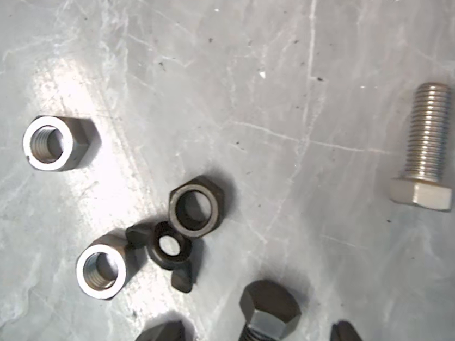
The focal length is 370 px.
Is the small black nut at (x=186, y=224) slimmer than 10 mm? -> no
which way does the longer silver screw need to move to get to the small black nut? left or right? -> left
